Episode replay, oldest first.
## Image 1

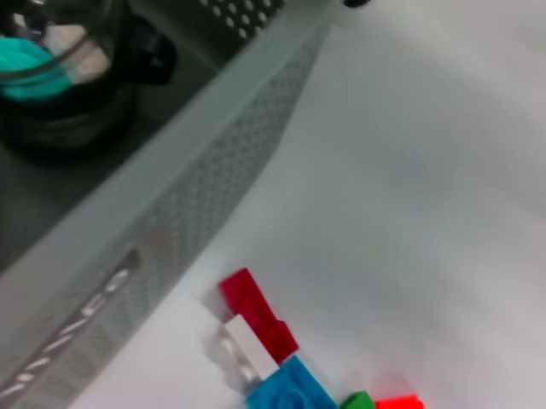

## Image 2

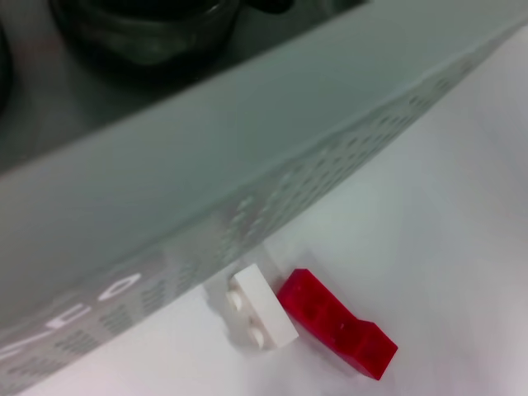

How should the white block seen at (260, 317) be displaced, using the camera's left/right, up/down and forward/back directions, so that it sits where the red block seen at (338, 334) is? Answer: right by 3.0cm, down by 0.9cm and forward by 1.1cm
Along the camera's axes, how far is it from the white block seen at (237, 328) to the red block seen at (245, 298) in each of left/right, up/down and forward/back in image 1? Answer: right by 0.3cm, up by 1.2cm and forward by 1.0cm
